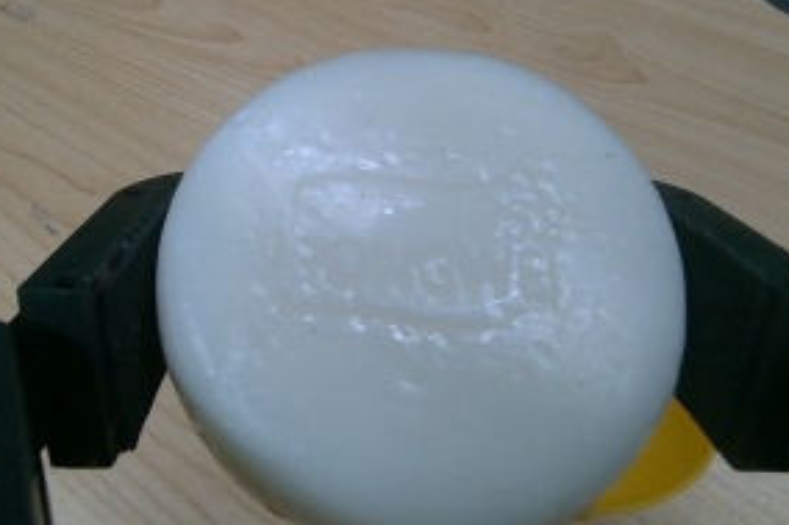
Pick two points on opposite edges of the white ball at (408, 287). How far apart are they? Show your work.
True size ≈ 6.3 cm
Opposite edges: (159, 287), (682, 287)
Size in the image = 682 - 159 = 523 px
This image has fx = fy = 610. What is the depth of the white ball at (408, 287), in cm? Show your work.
Distance from the camera = focal length * true size / size in the image = 610 * 6.3 / 523 = 7.3 cm
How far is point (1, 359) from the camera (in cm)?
6.1
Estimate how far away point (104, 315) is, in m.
0.068
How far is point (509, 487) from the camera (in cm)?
6.2
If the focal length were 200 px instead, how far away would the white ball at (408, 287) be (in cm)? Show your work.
Distance from the camera = focal length * true size / size in the image = 200 * 6.3 / 523 = 2.4 cm
